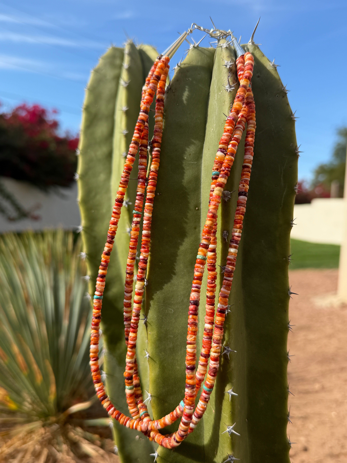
**Question:** So how far away from us is the orange beaded necklace at (x=203, y=254) in this picture? In meters, please.
**Answer:** about 0.319m

**Question:** Please estimate the real-world length of the orange beaded necklace at (x=203, y=254), taking its longest visible dimension. In meters, please.
**Answer:** about 0.260m

